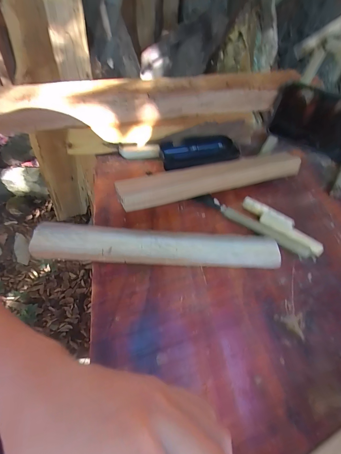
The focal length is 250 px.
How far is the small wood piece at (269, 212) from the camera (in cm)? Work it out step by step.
Edges: (242, 202), (292, 228)
Physical size ≈ 6.9 cm
Apparent size = √((292 − 242)² + (228 − 202)²) = 56 px
Depth = focal length × physical size / apparent size = 250 × 6.9 / 56 = 30.8 cm
